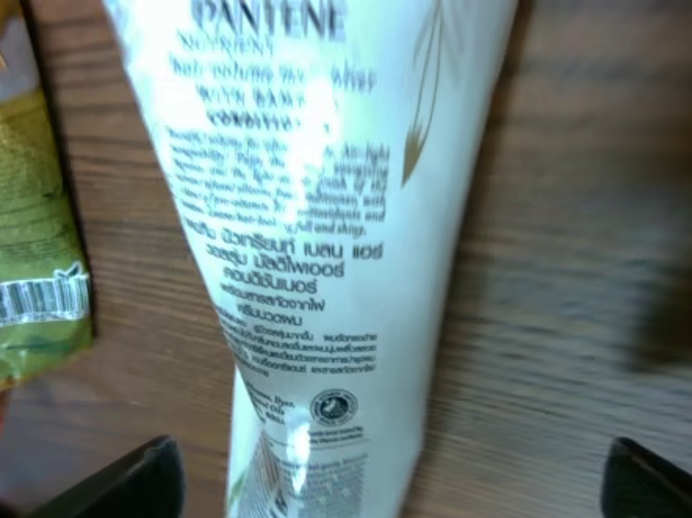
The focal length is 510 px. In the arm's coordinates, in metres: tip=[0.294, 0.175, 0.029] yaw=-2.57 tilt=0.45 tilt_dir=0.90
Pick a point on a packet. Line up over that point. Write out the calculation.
Packet: pixel (312, 99)
Spot straight below the gripper: (456, 344)
Offset right in the image ~ -0.012 m
Offset up in the image ~ 0.065 m
Image right, in the arm's axes = (cos(yaw), sin(yaw)) = (cos(-2.57), sin(-2.57)) = (-0.841, -0.541)
Image up, in the arm's axes = (-sin(yaw), cos(yaw)) = (0.541, -0.841)
Move = offset right * image right + offset up * image up = -0.012 * (-0.841, -0.541) + 0.065 * (0.541, -0.841) = (0.045, -0.048) m
Target = tip + move = (0.294, 0.175) + (0.045, -0.048) = (0.339, 0.127) m
Length of the move = sqrt(0.045**2 + (-0.048)**2) = 0.066 m
Already lined up (within 0.02 m)? 0.066 >= 0.02, so no
